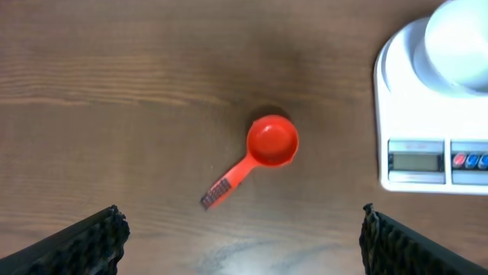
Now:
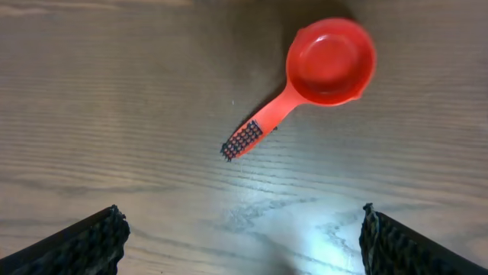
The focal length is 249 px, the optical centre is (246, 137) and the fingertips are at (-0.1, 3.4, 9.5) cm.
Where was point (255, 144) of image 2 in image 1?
[225, 196]
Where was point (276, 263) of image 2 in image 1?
out of view
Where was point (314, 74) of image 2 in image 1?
[264, 148]
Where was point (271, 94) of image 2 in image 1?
[237, 161]
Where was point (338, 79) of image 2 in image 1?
[279, 151]
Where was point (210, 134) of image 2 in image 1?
[193, 189]
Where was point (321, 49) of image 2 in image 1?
[268, 134]
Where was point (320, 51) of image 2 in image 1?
[268, 135]
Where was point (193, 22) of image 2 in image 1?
[188, 115]
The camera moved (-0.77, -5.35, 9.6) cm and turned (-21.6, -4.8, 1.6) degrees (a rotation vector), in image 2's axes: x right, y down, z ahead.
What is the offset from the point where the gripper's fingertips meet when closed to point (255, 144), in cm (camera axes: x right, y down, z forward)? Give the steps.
In image 1: (225, 196)
Lens distortion: small
Without the rotation = (225, 196) rotated by (21.6, 4.8, -1.6) degrees = (247, 101)
Disparity in y = 101 - 144 = -43 px
Pixels from centre = 101 - 137 = -36 px
Depth = (focal length × move down - pixels from centre × move ahead) / disparity = (249 × (-5.35) - (-36) × 9.6) / (-43) = (-1332.15 - (-345.6)) / (-43) = -986.55 / (-43) = 22.9 cm
Right of the camera = (x - centre x) × depth / focal length = (255 - 246) × 22.9 / 249 = 0.8 cm
Down from the camera = (y - centre y) × depth / focal length = (144 - 137) × 22.9 / 249 = 0.6 cm
Offset = (right, down, depth) - fingertips = (0.8, 0.6, 22.9) - (-0.1, 3.4, 9.5) = (0.9, -2.8, 13.4) cm
If I closed now, would that point be between the fingertips? no
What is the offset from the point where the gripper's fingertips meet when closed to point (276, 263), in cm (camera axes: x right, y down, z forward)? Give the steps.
In image 1: out of view, so can't triangulate
Estimated depth ≈ 25.8 cm
Right of the camera = (x - centre x) × depth / focal length = (276 - 246) × 25.8 / 249 = 3.1 cm
Down from the camera = (y - centre y) × depth / focal length = (263 - 137) × 25.8 / 249 = 13.1 cm
Offset = (right, down, depth) - fingertips = (3.1, 13.1, 25.8) - (-0.1, 3.4, 9.5) = (3.2, 9.7, 16.3) cm
If I closed now, would that point be between the fingertips? no
